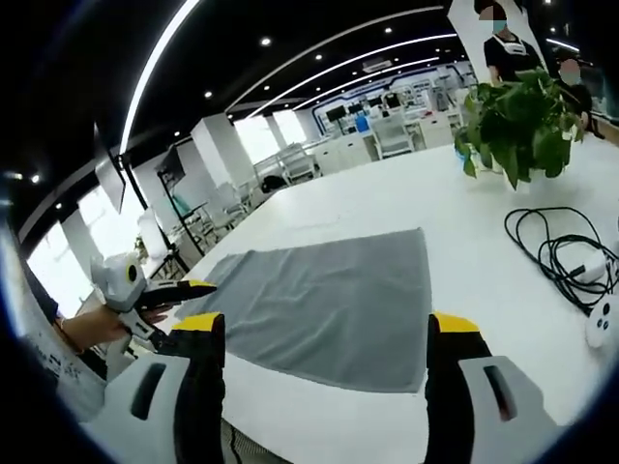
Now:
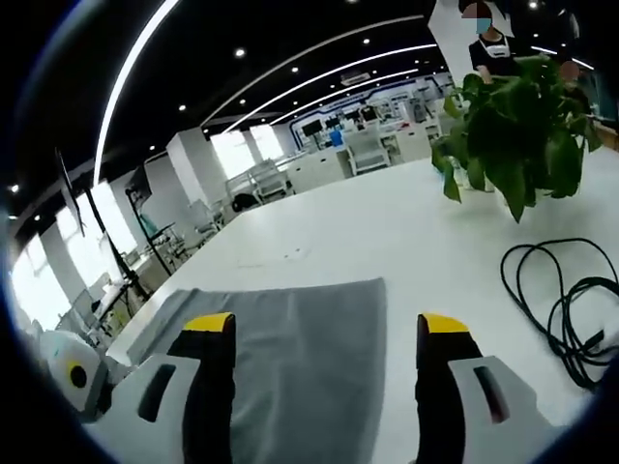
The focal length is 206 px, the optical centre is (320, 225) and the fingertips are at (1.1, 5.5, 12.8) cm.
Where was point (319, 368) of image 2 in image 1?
[374, 300]
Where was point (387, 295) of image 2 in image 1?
[425, 241]
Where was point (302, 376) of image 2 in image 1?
[359, 307]
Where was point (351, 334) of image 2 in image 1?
[400, 271]
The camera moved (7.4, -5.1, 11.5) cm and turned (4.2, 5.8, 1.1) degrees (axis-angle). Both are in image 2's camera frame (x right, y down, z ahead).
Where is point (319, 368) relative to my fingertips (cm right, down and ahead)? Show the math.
Match in image 1: (374, 300)
Lens distortion: too large to triangulate
Estimated depth ≈ 21.4 cm
Right of the camera ≈ -0.1 cm
Down from the camera ≈ 18.3 cm
Offset = (right, down, depth) − fingertips = (-0.1, 18.3, 21.4) − (1.1, 5.5, 12.8) = (-1.2, 12.8, 8.6) cm
If I closed now, would that point be between the fingertips? no
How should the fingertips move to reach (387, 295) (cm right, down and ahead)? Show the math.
Match in image 1: (425, 241)
Lens distortion: too large to triangulate
Estimated depth ≈ 28.6 cm
Right of the camera ≈ 10.1 cm
Down from the camera ≈ 10.6 cm
Offset = (right, down, depth) − fingertips = (10.1, 10.6, 28.6) − (1.1, 5.5, 12.8) = (9.0, 5.1, 15.8) cm
If I closed now, would that point be between the fingertips? no
